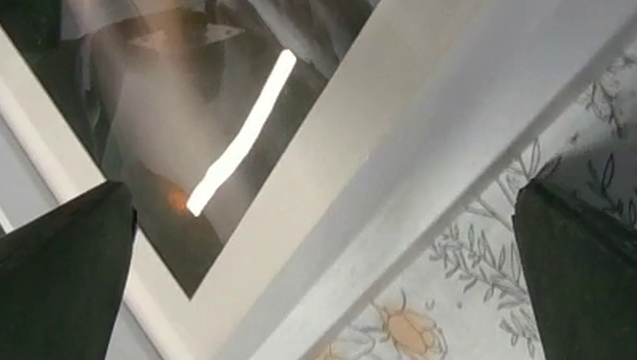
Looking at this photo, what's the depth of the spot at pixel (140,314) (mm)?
309 mm
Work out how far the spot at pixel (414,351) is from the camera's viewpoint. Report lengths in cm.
19.6 cm
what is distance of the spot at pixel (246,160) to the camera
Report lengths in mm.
219 mm
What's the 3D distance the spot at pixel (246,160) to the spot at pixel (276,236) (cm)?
2.6 cm
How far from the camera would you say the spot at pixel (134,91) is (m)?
0.249 m
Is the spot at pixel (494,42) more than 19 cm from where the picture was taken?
no
